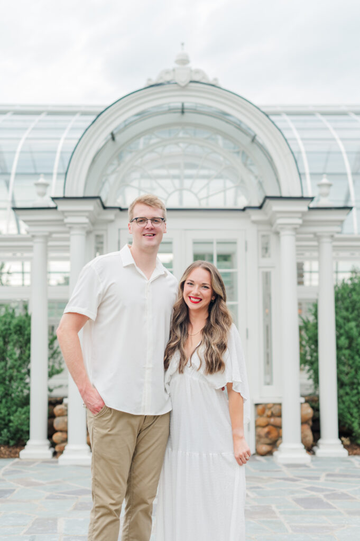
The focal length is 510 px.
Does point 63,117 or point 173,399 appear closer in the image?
point 173,399

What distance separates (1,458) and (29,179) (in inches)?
181

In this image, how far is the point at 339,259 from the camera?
8250 mm

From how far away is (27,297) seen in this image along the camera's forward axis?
7906 millimetres

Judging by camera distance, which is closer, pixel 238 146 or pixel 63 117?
pixel 238 146

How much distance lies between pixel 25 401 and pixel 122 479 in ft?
16.1

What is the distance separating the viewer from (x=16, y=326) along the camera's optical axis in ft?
23.1

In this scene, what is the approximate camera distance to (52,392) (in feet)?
24.9

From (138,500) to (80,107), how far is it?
9.64 meters

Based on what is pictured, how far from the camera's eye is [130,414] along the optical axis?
8.50 ft

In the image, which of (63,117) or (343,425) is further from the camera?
(63,117)

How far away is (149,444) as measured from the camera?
2.63m

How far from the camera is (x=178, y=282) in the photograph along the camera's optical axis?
3.03 metres

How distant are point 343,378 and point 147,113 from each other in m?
4.45

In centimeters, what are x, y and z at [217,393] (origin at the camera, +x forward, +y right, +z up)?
(264, 19, -63)

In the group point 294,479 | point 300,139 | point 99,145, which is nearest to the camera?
point 294,479

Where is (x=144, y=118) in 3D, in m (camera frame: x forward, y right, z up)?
(6.91, -0.48, 2.05)

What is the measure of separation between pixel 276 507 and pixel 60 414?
11.3 feet

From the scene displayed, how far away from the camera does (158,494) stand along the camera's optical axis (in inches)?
107

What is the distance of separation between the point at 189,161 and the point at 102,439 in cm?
526

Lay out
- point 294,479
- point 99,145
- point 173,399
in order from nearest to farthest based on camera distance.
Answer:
1. point 173,399
2. point 294,479
3. point 99,145

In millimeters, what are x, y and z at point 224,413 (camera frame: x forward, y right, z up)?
(2648, 229, -740)

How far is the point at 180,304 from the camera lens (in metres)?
2.81
